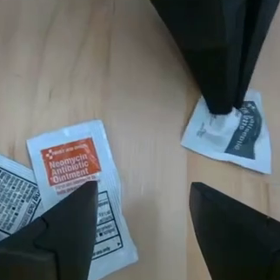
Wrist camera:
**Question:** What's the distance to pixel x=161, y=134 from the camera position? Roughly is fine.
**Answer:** 0.14 m.

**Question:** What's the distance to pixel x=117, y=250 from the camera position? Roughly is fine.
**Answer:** 0.12 m.

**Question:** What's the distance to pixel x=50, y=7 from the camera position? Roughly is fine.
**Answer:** 0.13 m.

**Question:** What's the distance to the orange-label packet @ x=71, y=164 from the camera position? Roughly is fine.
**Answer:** 0.11 m.

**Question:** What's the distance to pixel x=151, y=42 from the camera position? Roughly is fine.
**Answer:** 0.15 m.

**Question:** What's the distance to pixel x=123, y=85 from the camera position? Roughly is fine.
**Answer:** 0.14 m.

